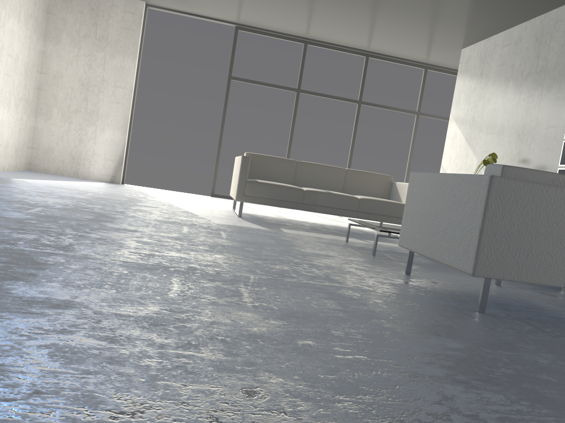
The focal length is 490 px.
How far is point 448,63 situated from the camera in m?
7.30

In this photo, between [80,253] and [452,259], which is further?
[452,259]

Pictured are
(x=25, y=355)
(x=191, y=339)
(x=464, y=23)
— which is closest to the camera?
(x=25, y=355)

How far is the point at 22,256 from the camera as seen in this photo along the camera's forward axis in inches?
72.5

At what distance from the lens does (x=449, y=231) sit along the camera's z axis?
7.59 feet

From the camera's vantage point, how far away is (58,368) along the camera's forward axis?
983mm

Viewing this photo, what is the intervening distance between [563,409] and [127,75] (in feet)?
21.5

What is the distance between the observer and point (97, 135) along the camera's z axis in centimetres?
666

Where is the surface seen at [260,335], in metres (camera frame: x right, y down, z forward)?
(-0.06, 0.35, 1.38)

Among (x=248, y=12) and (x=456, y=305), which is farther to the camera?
(x=248, y=12)

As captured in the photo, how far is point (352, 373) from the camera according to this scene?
3.93 ft

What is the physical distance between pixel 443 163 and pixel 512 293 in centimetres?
408

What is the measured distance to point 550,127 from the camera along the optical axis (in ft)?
15.3

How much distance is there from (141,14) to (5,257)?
5.65 meters

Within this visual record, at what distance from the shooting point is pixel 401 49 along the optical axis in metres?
6.97

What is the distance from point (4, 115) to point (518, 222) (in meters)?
5.49

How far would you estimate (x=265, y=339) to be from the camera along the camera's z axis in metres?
1.35

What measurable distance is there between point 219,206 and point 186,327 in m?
4.37

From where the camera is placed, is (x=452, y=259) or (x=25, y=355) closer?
(x=25, y=355)

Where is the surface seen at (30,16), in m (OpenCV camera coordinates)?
(-3.02, -2.34, 5.87)

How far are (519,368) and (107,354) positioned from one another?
1.15 metres

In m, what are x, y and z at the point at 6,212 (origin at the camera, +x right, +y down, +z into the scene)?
(-1.59, 0.01, 2.81)

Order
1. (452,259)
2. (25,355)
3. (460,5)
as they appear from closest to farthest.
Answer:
1. (25,355)
2. (452,259)
3. (460,5)
